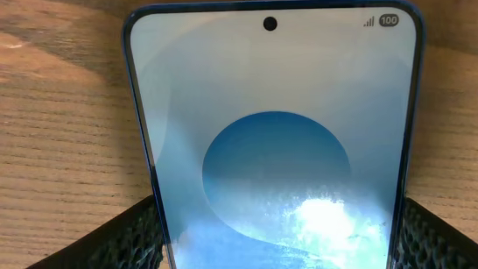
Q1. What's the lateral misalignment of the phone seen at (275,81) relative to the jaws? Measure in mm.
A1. left by 1 mm

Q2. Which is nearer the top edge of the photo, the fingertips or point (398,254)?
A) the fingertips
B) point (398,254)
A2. A

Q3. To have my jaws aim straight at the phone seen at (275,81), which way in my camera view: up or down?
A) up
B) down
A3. A

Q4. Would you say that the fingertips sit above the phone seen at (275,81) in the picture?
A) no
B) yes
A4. A

